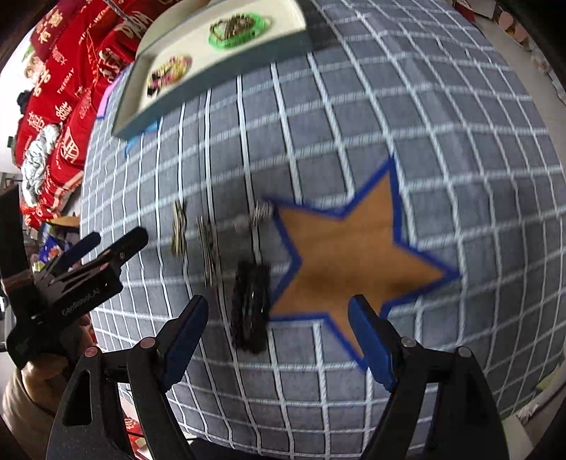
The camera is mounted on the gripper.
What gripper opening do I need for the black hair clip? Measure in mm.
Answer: 32 mm
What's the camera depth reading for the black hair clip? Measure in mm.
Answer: 168 mm
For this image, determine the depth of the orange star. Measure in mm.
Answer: 147 mm
